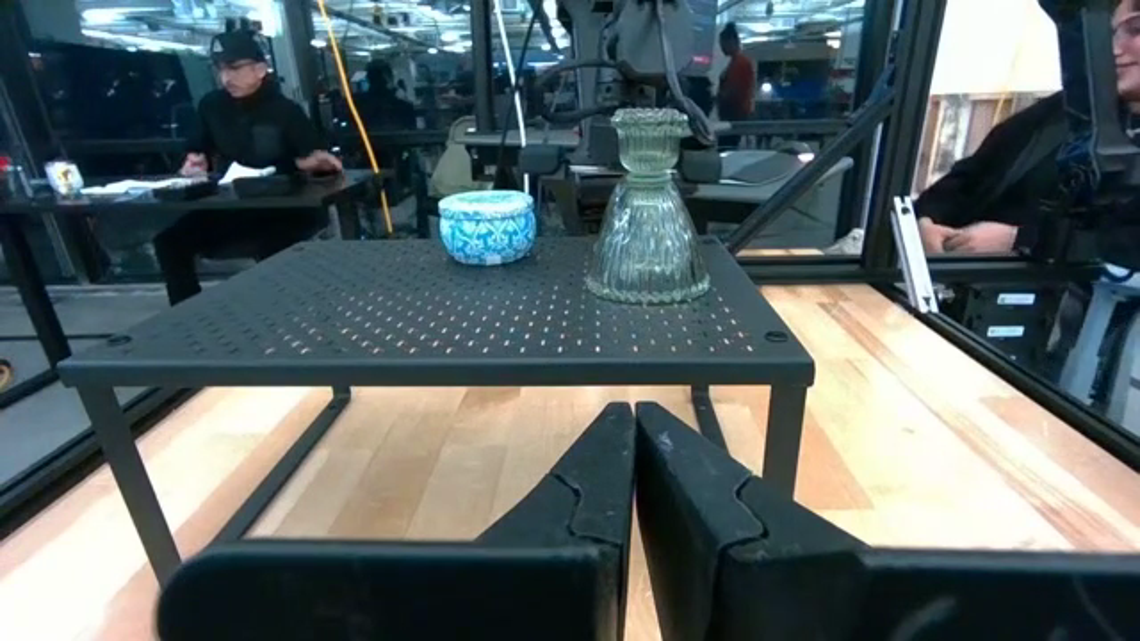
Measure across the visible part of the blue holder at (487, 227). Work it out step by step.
True size ≈ 6.4 cm
Edge pixels: (439, 231), (535, 225)
Size in the image = √((535 - 439)² + (231 - 225)²) = 96 px
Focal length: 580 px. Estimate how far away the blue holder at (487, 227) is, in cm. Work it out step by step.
Depth = focal length × true size / size in the image = 580 × 6.4 / 96 = 38.7 cm
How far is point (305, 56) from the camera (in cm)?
322.4
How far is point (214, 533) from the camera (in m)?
0.352
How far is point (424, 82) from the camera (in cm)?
314.6
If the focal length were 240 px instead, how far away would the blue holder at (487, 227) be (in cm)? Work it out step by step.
Depth = focal length × true size / size in the image = 240 × 6.4 / 96 = 16.0 cm
